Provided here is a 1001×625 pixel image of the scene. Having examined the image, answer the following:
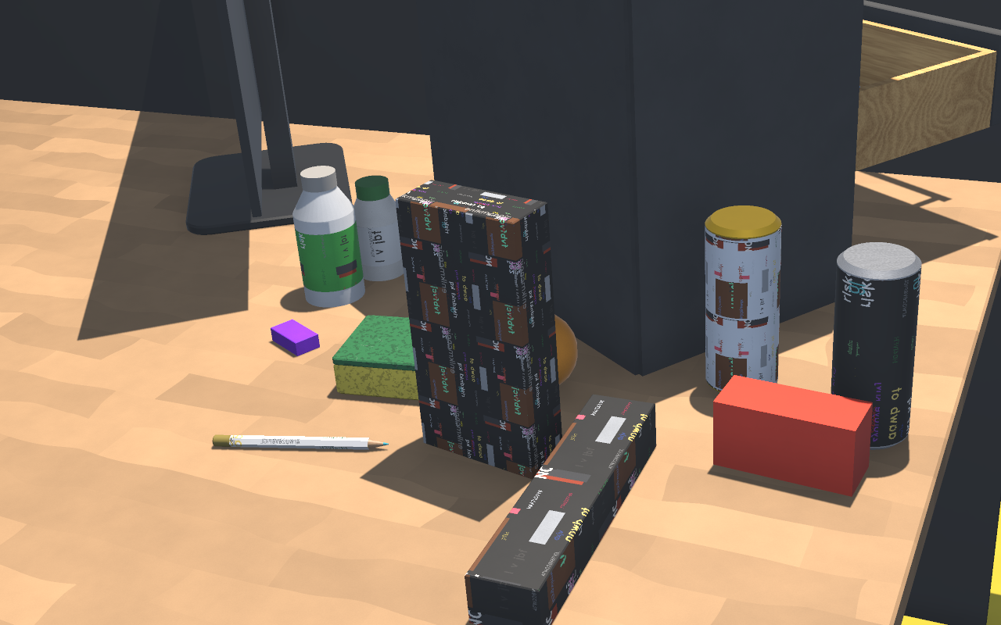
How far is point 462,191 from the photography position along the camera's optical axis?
2.818 feet

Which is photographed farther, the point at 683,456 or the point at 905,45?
the point at 905,45

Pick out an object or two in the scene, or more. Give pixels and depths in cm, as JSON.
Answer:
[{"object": "can", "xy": [742, 294], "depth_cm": 92.2}, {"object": "block", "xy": [792, 434], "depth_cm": 84.7}]

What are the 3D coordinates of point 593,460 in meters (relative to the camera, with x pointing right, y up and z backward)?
(0.059, -0.095, -0.840)

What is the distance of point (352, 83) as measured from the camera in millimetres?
1635

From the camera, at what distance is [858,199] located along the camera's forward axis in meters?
1.282

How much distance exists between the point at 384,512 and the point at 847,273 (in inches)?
13.33

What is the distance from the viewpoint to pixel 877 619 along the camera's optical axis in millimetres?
739

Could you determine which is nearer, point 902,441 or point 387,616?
point 387,616

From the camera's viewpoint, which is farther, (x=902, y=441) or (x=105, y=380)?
(x=105, y=380)

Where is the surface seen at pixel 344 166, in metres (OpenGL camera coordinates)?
(-0.172, 0.161, -1.448)

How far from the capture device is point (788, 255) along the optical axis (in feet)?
3.417

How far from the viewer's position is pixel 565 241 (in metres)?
1.037

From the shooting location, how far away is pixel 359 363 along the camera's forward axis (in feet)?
3.260

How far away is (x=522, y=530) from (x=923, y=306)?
0.463 meters

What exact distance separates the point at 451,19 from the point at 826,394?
45.4 centimetres

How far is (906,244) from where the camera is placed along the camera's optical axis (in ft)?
3.873

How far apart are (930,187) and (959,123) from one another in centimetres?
18.6
